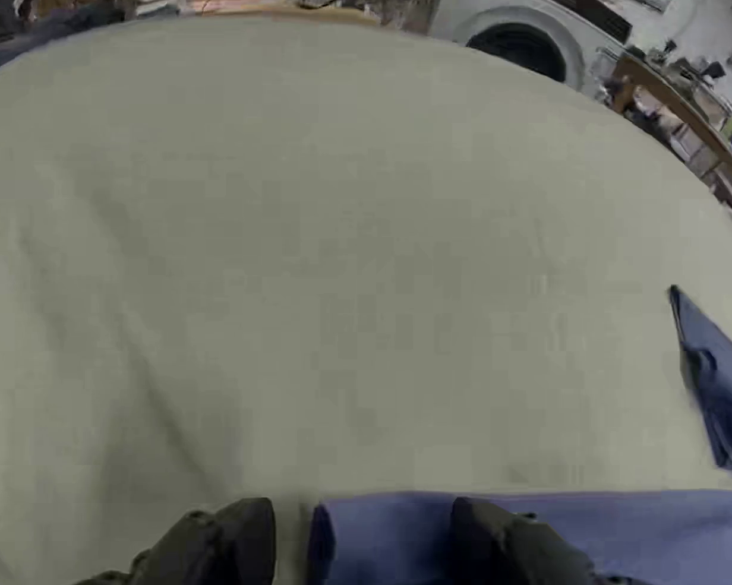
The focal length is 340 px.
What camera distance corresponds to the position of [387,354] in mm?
112

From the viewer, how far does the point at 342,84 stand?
23.6cm

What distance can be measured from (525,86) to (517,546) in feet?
1.63

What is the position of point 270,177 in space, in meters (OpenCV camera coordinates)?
(-0.045, -0.056, 0.154)

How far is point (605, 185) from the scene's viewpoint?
0.25 m

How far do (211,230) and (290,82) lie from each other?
0.17 meters

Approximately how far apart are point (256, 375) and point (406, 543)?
0.07 m

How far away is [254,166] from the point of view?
15.7 cm

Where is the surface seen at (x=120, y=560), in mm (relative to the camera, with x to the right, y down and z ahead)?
(-71, 73, 58)

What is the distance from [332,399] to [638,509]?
0.14m

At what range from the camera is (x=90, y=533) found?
59mm

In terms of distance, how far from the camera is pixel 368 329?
11.6 centimetres

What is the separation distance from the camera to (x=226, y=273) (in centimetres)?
11.9

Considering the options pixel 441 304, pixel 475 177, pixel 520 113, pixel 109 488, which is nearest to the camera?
pixel 109 488

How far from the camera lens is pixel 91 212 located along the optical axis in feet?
0.41

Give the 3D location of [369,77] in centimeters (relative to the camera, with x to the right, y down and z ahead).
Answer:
(0.4, -18.5, 25.7)

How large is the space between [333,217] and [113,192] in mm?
111

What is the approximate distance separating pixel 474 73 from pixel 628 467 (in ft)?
1.34

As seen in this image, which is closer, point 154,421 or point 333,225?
point 154,421

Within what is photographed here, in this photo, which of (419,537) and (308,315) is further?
(308,315)

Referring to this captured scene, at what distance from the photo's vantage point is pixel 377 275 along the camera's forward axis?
13.1 cm

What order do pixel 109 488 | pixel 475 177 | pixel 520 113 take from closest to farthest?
1. pixel 109 488
2. pixel 475 177
3. pixel 520 113

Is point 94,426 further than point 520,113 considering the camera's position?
No
